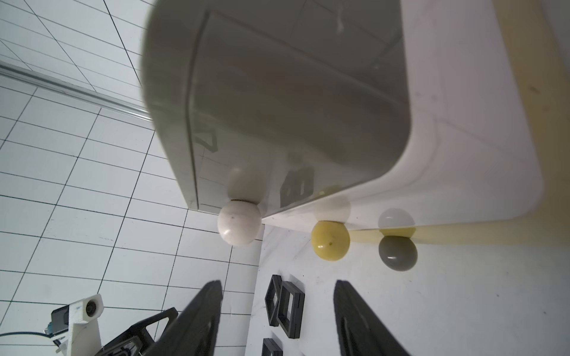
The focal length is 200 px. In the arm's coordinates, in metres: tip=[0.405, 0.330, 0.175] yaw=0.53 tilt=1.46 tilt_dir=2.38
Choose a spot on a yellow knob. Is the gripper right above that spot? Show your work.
Yellow knob: pixel (330, 240)
Where the gripper would land: (492, 327)
Offset right in the image ≈ -0.011 m
Offset up in the image ≈ 0.041 m
Image right, in the arm's axes = (cos(yaw), sin(yaw)) = (cos(0.53), sin(0.53)) = (0.863, 0.506)
Image up, in the arm's axes = (-sin(yaw), cos(yaw)) = (-0.506, 0.863)
Move = offset right · image right + offset up · image up = -0.011 · (0.863, 0.506) + 0.041 · (-0.506, 0.863) = (-0.030, 0.030) m
New position = tip + move = (0.405, 0.330) + (-0.030, 0.030) = (0.375, 0.360) m
Distance to move = √((-0.030)² + 0.030²) = 0.042 m
Lined up (within 0.02 m)? 0.042 ≥ 0.02, so no
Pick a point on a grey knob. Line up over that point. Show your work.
Grey knob: pixel (397, 252)
Where the gripper would land: (492, 327)
Offset right in the image ≈ -0.011 m
Offset up in the image ≈ 0.046 m
Image right, in the arm's axes = (cos(yaw), sin(yaw)) = (cos(0.53), sin(0.53)) = (0.863, 0.506)
Image up, in the arm's axes = (-sin(yaw), cos(yaw)) = (-0.506, 0.863)
Move = offset right · image right + offset up · image up = -0.011 · (0.863, 0.506) + 0.046 · (-0.506, 0.863) = (-0.033, 0.034) m
New position = tip + move = (0.405, 0.330) + (-0.033, 0.034) = (0.372, 0.364) m
Distance to move = √((-0.033)² + 0.034²) = 0.047 m
Lined up before moving (within 0.02 m)? 0.047 ≥ 0.02, so no
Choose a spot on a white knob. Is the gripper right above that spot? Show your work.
White knob: pixel (239, 226)
Where the gripper would land: (492, 327)
Offset right in the image ≈ -0.011 m
Offset up in the image ≈ 0.035 m
Image right, in the arm's axes = (cos(yaw), sin(yaw)) = (cos(0.53), sin(0.53)) = (0.863, 0.506)
Image up, in the arm's axes = (-sin(yaw), cos(yaw)) = (-0.506, 0.863)
Move = offset right · image right + offset up · image up = -0.011 · (0.863, 0.506) + 0.035 · (-0.506, 0.863) = (-0.027, 0.025) m
New position = tip + move = (0.405, 0.330) + (-0.027, 0.025) = (0.378, 0.355) m
Distance to move = √((-0.027)² + 0.025²) = 0.037 m
Lined up (within 0.02 m)? 0.037 ≥ 0.02, so no
